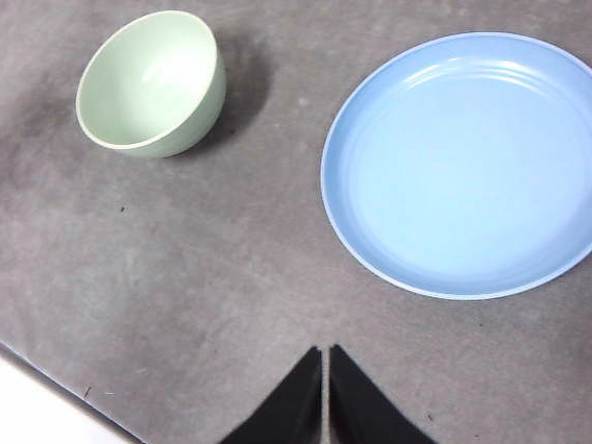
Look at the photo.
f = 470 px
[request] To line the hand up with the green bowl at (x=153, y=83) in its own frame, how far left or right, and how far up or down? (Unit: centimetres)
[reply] 15.6 to the left, then 5.6 up
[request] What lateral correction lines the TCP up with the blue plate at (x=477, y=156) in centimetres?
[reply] 11.1 to the right
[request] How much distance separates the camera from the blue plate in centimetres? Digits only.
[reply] 33.9
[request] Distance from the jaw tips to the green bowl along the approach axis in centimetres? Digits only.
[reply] 35.5
